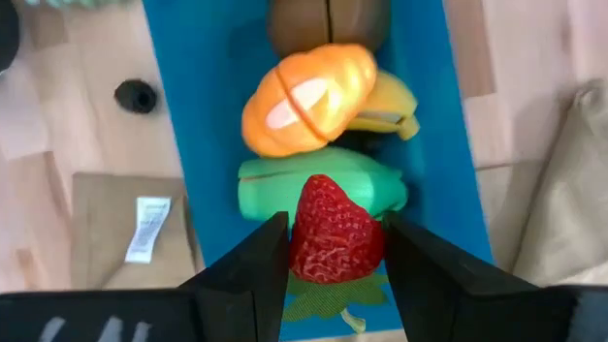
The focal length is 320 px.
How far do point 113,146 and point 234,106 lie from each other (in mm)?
98

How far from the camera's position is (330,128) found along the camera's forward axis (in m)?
0.143

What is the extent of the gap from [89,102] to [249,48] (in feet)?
0.403

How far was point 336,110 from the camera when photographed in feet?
0.459

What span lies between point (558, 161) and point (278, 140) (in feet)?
0.515

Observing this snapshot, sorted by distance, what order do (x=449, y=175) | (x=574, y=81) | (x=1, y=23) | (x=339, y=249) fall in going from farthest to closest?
(x=1, y=23) > (x=574, y=81) > (x=449, y=175) > (x=339, y=249)

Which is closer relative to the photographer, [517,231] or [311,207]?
[311,207]

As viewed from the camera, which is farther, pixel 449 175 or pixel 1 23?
pixel 1 23

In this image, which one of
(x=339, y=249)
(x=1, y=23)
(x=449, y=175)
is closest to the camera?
(x=339, y=249)

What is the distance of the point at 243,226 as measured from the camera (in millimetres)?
184

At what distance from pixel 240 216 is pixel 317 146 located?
0.210 feet

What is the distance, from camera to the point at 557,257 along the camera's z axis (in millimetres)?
173

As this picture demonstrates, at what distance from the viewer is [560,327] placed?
0.038m

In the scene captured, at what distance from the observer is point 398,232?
8.8cm

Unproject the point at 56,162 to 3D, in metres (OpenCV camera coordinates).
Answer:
(-0.183, -0.006, 0.234)

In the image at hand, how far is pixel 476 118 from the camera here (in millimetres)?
187

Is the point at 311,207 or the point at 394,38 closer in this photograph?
the point at 311,207

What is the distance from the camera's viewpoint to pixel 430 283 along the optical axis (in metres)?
0.070

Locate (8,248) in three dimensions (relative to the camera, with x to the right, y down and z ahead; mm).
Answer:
(-233, 61, 250)

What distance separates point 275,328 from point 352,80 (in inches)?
4.08

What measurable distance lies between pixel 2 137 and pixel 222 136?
0.626 ft

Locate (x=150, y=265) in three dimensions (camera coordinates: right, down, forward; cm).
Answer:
(-11.1, 6.9, 22.9)

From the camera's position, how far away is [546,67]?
0.584 feet
